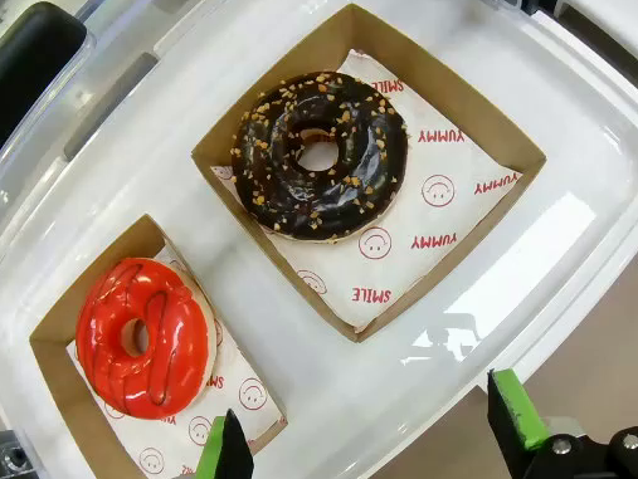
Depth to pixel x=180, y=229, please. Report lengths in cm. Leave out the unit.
25
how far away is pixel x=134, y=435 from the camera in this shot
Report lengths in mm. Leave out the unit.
228
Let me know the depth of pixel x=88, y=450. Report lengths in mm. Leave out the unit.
210
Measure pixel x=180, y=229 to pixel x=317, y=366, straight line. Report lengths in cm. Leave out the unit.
11
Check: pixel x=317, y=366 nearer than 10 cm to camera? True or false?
False
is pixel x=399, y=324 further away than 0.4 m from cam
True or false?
False
